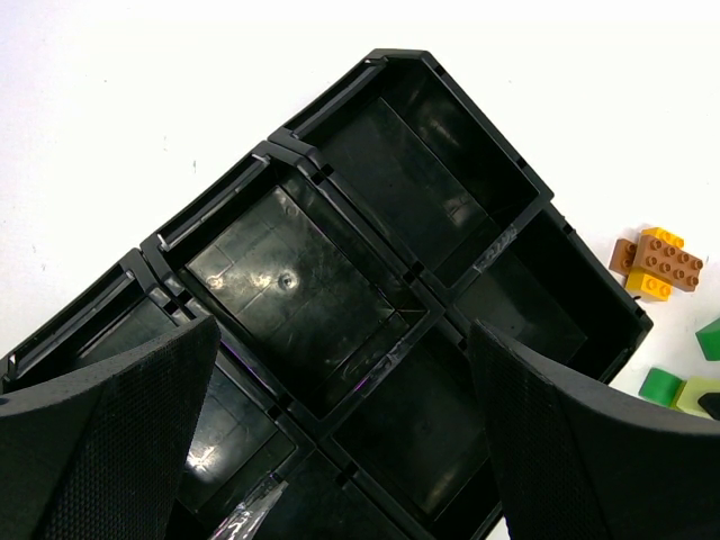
Let me know the depth of the tray at pixel x=424, y=295.
A. 19.7 cm
B. 13.1 cm
C. 29.6 cm
Answer: C. 29.6 cm
Distance from the tray at pixel x=424, y=295 to the orange-brown lego at pixel x=664, y=261?
A. 52.8 cm
B. 108.2 cm
C. 25.8 cm
D. 221.8 cm
Answer: C. 25.8 cm
I'm checking: the orange-brown lego at pixel x=664, y=261 further than 60 cm from the camera?
A. No
B. Yes
Answer: A. No
Is point x=659, y=417 less than 10 cm from the camera?
A. No
B. Yes
Answer: B. Yes
